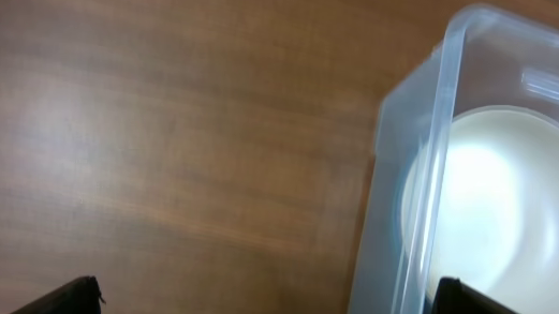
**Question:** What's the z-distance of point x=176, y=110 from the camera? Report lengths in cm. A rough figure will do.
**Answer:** The range from the camera to point x=176, y=110 is 34 centimetres.

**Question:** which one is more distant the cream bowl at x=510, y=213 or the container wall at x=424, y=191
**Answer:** Comparing the cream bowl at x=510, y=213 with the container wall at x=424, y=191, the object at greater depth is the cream bowl.

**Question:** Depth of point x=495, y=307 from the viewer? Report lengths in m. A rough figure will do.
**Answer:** The z-distance from the camera to point x=495, y=307 is 0.07 metres.

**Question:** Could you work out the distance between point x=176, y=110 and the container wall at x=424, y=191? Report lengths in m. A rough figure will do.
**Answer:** Point x=176, y=110 and the container wall at x=424, y=191 sit about 0.23 metres from each other.

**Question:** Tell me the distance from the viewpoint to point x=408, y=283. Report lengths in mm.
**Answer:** The range from the camera to point x=408, y=283 is 219 millimetres.

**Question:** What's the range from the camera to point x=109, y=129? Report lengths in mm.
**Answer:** From the lens, point x=109, y=129 is about 322 millimetres away.

